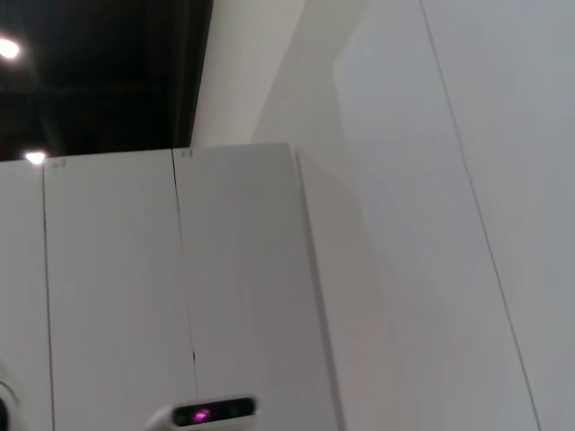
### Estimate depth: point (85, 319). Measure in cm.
approximately 146.3 centimetres

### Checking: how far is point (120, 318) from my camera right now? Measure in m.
approximately 1.475 metres

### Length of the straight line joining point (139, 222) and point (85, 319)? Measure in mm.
approximately 299 millimetres

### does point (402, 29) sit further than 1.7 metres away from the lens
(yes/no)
no

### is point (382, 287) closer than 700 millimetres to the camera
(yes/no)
no

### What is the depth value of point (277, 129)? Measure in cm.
approximately 178.5 centimetres

